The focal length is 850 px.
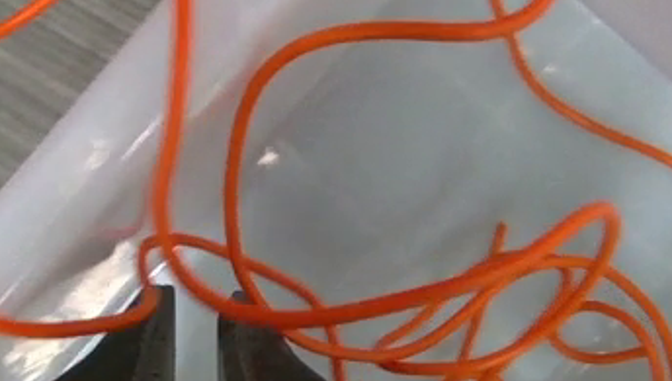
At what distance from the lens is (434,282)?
6.35 inches

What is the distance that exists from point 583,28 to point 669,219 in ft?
0.122

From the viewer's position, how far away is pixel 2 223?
0.087 meters

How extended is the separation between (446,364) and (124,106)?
0.094 meters

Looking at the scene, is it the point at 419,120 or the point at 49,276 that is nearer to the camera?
the point at 49,276

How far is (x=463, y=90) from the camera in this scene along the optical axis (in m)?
0.160

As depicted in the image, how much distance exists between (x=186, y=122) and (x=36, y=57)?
9.2cm

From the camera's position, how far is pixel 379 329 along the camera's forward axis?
159 millimetres

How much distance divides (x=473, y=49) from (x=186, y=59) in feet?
0.284

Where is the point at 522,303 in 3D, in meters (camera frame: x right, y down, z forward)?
(0.033, 0.021, 0.159)

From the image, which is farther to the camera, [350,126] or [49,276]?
[350,126]

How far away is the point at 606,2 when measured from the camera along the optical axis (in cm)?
15.3

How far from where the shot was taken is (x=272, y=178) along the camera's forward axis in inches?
6.39

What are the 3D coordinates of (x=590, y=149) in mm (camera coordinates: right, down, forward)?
(45, -7, 160)

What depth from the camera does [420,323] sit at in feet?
0.520

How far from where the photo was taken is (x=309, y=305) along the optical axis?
16.0 centimetres
